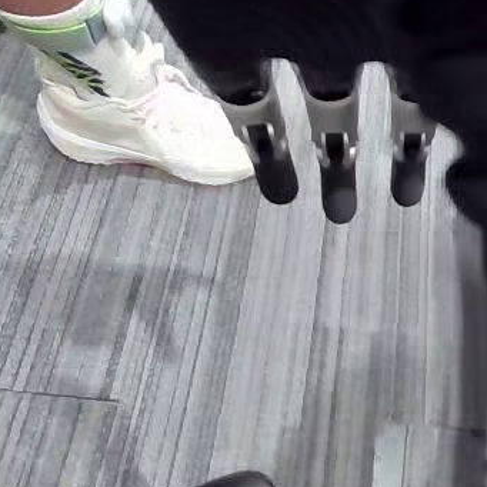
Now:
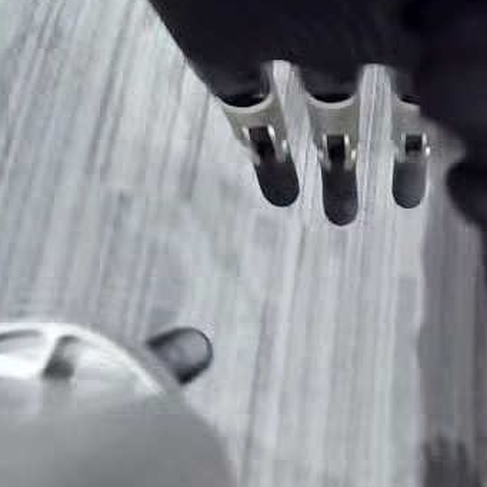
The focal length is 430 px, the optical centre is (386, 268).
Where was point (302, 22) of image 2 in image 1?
on the gripper
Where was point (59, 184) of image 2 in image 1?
hidden
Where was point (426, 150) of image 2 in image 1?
on the gripper
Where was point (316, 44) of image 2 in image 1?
on the gripper
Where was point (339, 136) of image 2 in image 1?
on the gripper
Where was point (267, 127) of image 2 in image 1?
on the gripper
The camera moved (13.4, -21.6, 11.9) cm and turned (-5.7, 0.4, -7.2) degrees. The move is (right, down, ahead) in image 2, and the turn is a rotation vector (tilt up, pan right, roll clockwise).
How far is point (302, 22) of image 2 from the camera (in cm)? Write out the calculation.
In image 1: it moves with the camera, so can't triangulate
Estimated depth: about 7.5 cm
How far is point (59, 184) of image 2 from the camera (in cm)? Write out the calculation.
In image 1: hidden, so can't triangulate
Estimated depth: about 55.5 cm
